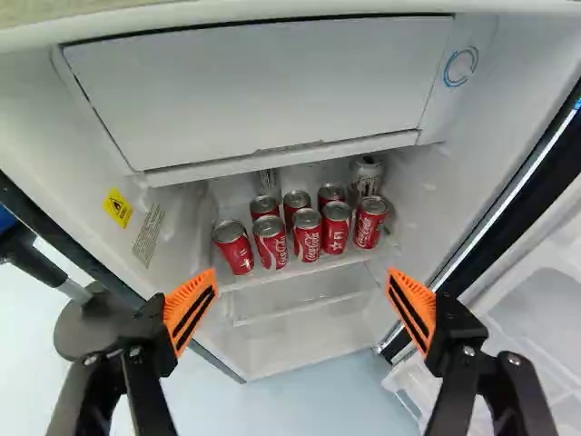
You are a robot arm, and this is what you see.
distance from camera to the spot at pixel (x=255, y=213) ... 16.1 inches.
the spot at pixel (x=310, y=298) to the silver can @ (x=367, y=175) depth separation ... 5.8 inches.
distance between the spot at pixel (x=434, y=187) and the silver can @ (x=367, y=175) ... 4.8 inches.
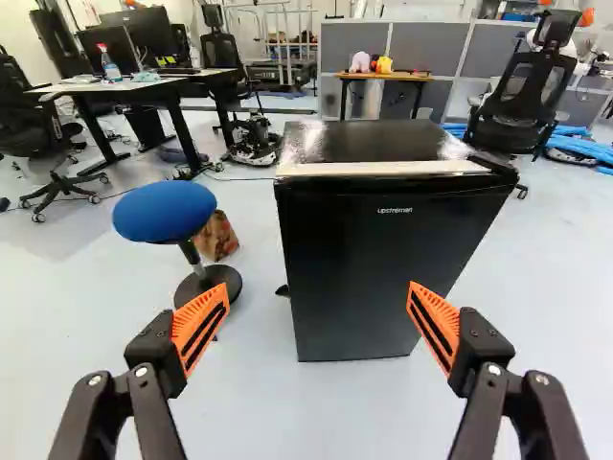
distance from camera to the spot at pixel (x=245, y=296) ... 44.9 inches.
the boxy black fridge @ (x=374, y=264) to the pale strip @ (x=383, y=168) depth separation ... 3.8 inches.
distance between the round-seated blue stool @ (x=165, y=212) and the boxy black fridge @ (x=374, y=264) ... 25.3 inches.
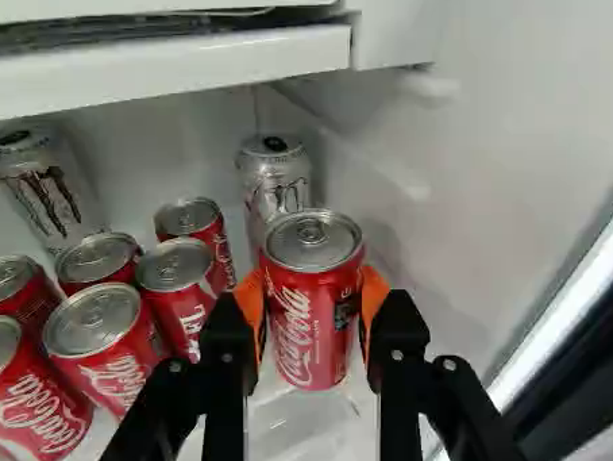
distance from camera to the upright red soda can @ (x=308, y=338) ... 6.2 inches.
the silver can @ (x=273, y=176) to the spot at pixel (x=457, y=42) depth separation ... 4.7 inches.
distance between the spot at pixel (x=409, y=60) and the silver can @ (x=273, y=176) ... 5.4 inches.
